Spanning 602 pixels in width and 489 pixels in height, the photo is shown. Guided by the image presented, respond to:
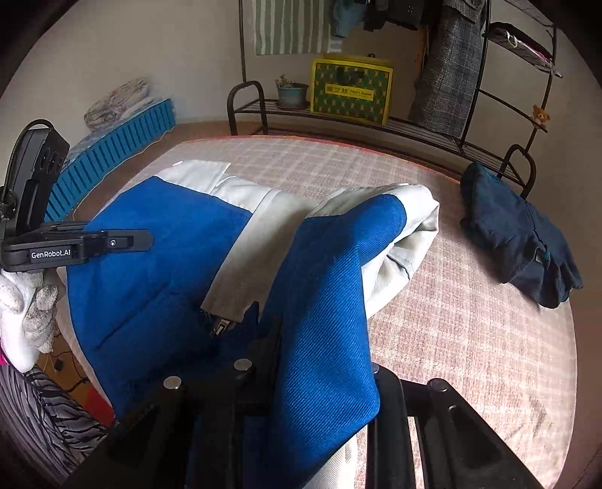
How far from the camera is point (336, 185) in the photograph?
0.394m

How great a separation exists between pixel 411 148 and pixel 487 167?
18.76 inches

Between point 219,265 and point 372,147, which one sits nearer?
point 219,265

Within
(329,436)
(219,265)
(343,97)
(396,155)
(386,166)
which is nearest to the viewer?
(329,436)

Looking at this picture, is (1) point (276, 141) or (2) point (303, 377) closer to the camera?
(2) point (303, 377)

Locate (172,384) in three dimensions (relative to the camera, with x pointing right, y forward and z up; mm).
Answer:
(-44, 62, -41)

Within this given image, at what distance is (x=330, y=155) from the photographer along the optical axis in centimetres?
46.5

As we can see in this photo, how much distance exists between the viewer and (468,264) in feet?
0.959

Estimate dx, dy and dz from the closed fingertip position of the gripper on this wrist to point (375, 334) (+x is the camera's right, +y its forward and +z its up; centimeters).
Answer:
(7.9, 11.1, -4.3)

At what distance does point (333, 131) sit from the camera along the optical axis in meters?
1.190

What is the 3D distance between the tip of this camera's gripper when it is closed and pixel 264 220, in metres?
0.107

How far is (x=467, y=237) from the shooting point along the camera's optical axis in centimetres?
31.9

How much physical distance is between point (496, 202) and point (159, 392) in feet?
1.570

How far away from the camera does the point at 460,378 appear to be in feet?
0.658

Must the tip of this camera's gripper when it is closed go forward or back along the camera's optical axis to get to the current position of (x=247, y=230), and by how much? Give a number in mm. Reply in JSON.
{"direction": "forward", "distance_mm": 69}

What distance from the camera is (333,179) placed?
1.332 ft

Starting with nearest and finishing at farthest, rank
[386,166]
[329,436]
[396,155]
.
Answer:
[329,436]
[386,166]
[396,155]

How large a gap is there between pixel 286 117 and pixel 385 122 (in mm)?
689

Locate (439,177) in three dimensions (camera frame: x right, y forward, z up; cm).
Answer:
(30.8, 43.5, 19.2)

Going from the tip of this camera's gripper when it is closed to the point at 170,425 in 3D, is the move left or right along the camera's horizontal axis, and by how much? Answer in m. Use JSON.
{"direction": "left", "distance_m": 0.038}

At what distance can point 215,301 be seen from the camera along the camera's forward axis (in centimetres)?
18.1

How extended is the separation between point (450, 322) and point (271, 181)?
371 mm

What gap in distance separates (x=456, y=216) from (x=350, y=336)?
15.97 inches

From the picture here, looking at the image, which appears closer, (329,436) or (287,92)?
(329,436)

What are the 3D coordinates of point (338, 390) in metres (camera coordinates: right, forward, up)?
(0.011, 0.062, -0.039)

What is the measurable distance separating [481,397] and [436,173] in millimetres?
462

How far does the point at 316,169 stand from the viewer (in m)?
0.430
